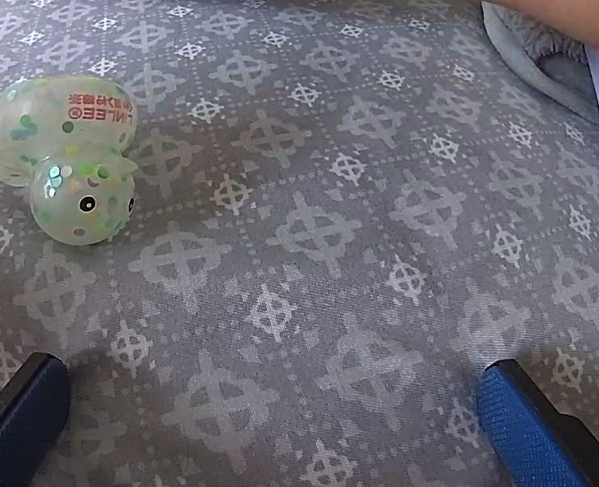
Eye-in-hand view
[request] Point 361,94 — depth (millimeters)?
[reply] 176
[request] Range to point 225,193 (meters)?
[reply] 0.149
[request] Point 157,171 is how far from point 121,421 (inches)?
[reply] 3.1
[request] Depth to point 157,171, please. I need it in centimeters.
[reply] 15.1
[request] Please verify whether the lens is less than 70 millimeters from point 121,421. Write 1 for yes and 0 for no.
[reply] 0
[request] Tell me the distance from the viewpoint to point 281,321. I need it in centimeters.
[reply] 13.0
